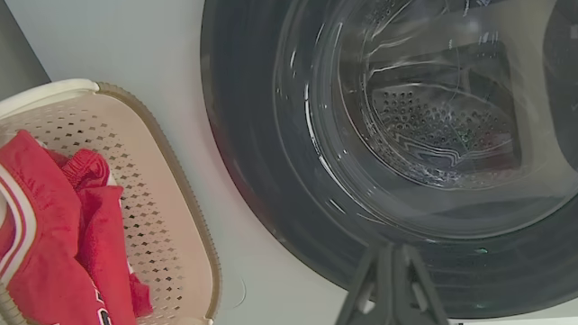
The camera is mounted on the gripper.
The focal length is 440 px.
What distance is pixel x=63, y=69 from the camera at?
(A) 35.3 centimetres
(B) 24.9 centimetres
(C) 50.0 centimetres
(C)
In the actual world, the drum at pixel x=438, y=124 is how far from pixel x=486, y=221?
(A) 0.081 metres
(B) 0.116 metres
(B)
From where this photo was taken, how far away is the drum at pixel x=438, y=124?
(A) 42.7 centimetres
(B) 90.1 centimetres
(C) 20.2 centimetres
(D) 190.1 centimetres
(A)
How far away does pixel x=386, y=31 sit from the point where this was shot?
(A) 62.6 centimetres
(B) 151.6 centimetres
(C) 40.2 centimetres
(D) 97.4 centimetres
(C)
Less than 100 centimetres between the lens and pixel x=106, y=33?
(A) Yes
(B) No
(A)
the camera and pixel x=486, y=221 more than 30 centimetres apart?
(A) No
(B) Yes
(B)
